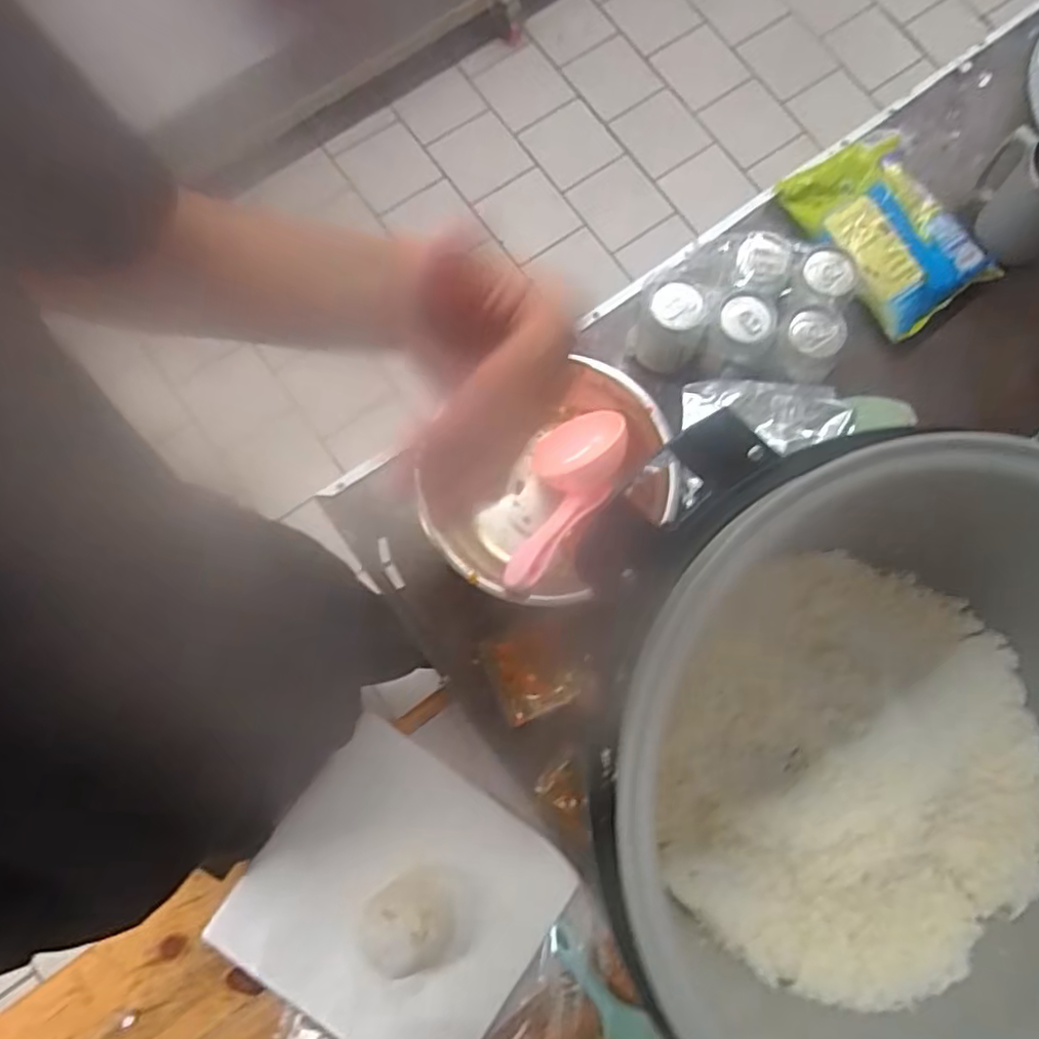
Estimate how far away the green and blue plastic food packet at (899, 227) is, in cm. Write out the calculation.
Edges: (825, 154), (943, 311)
Real size: about 20.4 cm
Apparent size = sqrt((943 - 825)^2 + (311 - 154)^2) = 196 px
Focal length: about 670 px
Depth = focal length * real size / apparent size = 670 * 20.4 / 196 = 69.7 cm
